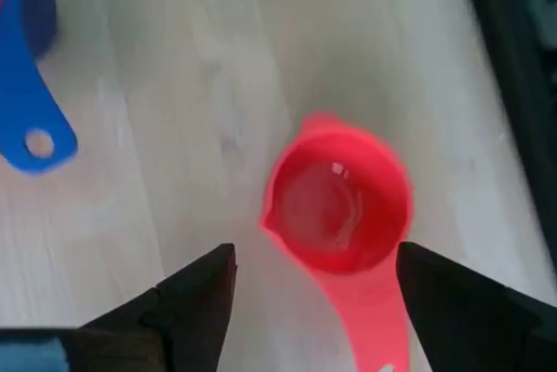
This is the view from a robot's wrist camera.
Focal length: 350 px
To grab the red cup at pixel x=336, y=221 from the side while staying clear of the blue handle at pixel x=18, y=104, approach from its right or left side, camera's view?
right
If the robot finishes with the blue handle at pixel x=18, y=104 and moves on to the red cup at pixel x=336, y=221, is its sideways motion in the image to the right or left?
right
